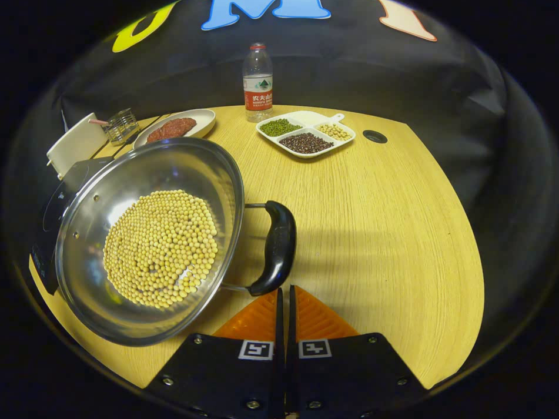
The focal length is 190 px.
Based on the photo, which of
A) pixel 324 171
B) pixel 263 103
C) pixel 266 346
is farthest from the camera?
pixel 263 103

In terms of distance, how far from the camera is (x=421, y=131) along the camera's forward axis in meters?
0.394

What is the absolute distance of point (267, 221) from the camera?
222 millimetres

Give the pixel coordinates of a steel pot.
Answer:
(94, 203)

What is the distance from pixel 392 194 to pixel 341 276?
158 mm

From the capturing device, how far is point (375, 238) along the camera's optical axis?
19.8 cm

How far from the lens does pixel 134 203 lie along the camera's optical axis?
228 millimetres

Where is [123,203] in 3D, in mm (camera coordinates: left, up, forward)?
(245, 12, 220)

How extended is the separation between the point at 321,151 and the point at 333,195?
8.9 cm

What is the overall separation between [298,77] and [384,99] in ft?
0.770

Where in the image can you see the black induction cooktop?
(59, 194)

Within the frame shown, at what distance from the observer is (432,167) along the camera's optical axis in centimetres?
27.7

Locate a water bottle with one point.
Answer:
[257, 82]

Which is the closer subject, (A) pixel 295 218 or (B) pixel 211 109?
(A) pixel 295 218

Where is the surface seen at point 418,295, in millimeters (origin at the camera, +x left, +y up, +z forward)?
(-154, -108, 147)

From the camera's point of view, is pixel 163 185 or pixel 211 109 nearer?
pixel 163 185

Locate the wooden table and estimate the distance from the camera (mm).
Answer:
(376, 232), 203 mm

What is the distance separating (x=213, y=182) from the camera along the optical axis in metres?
0.210

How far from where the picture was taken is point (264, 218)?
22.5 centimetres

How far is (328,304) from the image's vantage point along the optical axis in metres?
0.156

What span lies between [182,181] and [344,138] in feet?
0.919
